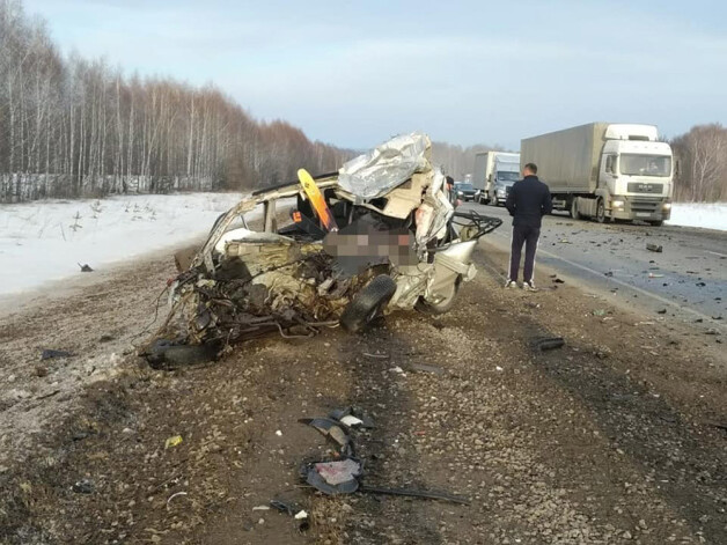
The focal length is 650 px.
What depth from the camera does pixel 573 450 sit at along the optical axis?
3.94 m

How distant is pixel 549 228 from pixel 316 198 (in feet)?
58.8

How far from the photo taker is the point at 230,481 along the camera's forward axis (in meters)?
3.44

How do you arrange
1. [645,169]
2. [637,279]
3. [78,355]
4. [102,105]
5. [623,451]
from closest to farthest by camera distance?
[623,451]
[78,355]
[637,279]
[645,169]
[102,105]

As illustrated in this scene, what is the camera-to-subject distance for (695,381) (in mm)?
5434

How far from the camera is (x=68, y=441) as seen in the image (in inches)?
161

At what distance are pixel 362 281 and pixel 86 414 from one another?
8.98ft

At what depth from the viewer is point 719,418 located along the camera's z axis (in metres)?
4.57

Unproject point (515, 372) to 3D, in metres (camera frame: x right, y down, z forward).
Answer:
(1.29, 0.84, 5.53)

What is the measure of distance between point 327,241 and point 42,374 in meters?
2.76

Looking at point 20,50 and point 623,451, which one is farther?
point 20,50

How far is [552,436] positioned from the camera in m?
4.16

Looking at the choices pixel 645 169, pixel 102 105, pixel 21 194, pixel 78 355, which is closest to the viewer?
pixel 78 355

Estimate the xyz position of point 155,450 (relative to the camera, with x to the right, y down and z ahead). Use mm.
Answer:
(-1261, 1082, 3967)

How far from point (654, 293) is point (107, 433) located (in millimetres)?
8322

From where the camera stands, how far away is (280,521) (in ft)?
10.1

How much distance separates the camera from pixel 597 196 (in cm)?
2575

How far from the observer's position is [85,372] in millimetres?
5562

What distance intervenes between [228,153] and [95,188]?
105 ft

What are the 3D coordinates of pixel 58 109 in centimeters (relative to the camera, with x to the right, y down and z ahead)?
(-2011, -1076, 4309)

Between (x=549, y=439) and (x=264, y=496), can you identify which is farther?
(x=549, y=439)

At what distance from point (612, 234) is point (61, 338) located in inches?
684

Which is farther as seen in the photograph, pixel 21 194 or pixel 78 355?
pixel 21 194
